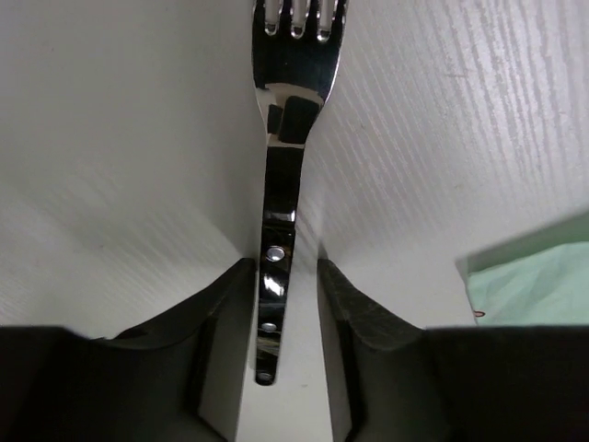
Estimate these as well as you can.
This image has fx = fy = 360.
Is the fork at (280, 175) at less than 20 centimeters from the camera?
Yes.

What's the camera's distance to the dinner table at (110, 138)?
11.7 centimeters.

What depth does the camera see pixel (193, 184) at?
12.6 centimeters.

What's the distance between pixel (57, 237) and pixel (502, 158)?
16.9 centimeters.

